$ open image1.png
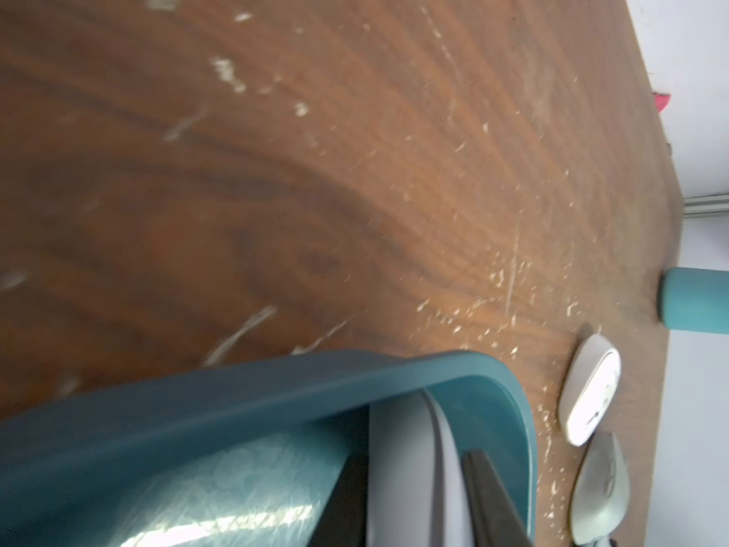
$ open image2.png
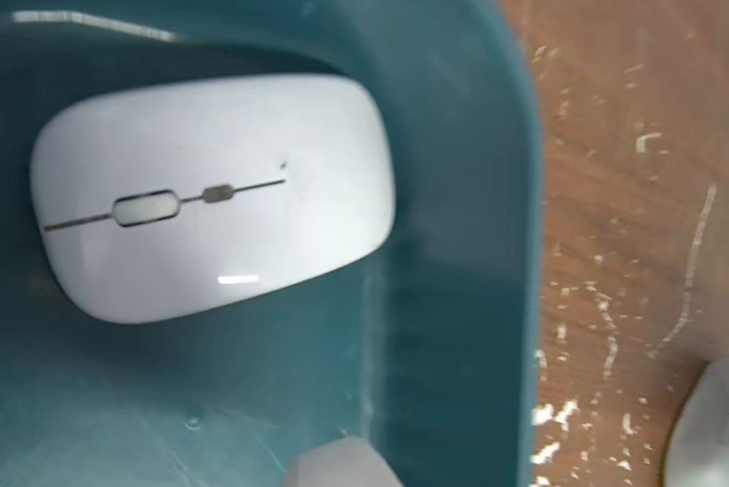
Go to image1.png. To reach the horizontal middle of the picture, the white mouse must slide left.
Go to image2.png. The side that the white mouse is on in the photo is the left.
